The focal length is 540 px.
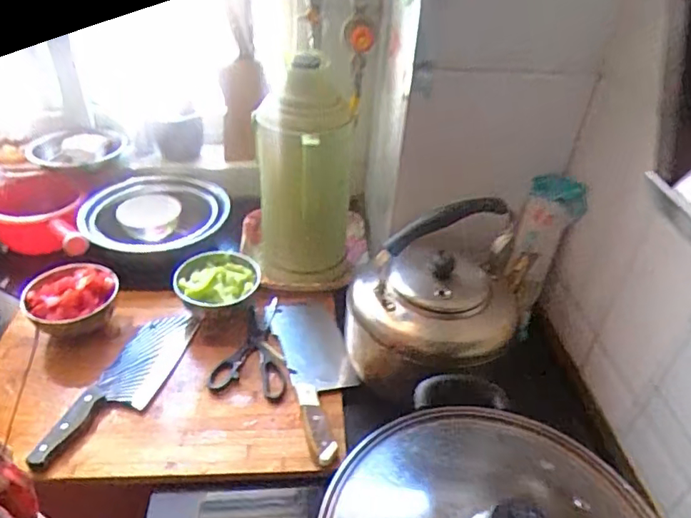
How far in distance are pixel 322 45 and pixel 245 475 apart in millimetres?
782

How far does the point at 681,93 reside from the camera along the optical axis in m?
0.467

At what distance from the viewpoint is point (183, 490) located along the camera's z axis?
27.14 inches

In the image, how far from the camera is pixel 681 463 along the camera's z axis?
2.066 ft

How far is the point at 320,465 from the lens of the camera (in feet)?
2.266

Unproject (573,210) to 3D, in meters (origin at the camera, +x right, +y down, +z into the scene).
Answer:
(0.361, -0.077, 0.861)

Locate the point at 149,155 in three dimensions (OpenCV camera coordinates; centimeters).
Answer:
(-41.3, -21.7, 114.6)

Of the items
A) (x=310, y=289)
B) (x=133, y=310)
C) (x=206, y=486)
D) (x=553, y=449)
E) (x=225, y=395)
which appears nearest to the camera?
(x=553, y=449)

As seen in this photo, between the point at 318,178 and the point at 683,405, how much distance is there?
0.587 meters

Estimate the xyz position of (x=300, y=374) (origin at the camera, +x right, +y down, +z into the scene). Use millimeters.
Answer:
(-69, 175, 828)

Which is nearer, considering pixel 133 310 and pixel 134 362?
pixel 134 362

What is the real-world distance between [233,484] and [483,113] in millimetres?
731

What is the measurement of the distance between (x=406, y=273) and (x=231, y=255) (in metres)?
0.332

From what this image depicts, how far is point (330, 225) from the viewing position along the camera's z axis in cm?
95.5

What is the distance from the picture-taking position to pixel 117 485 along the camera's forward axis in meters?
0.681

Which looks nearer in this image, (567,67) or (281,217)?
(567,67)

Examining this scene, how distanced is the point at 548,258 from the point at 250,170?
63.8 cm

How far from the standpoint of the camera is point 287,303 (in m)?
0.968

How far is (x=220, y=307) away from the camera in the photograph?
0.846 m

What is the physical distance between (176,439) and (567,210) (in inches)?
26.61

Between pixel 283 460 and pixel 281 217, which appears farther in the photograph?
pixel 281 217

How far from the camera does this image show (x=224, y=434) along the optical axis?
73.2 cm

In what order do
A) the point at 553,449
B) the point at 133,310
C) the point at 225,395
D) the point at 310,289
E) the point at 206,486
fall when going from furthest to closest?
the point at 310,289 → the point at 133,310 → the point at 225,395 → the point at 206,486 → the point at 553,449
